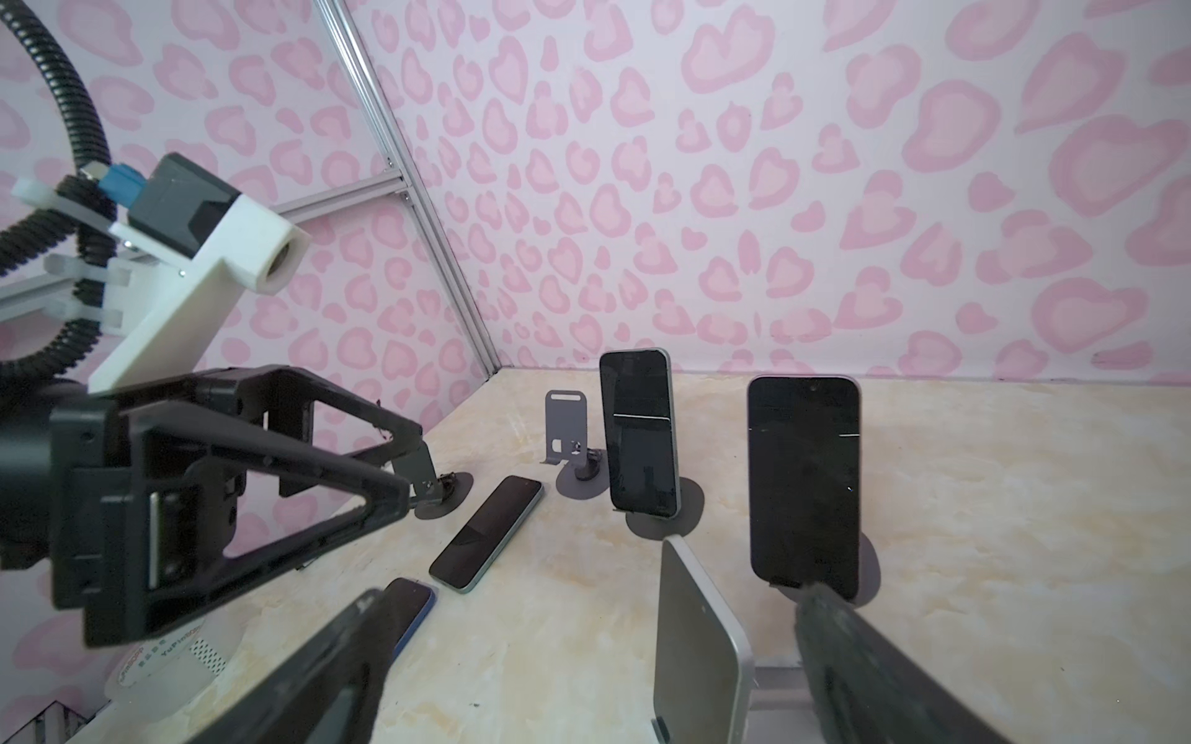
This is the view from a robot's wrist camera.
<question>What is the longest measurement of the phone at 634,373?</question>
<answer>about 14.4 cm</answer>
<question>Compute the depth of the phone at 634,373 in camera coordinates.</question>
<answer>about 38.0 cm</answer>
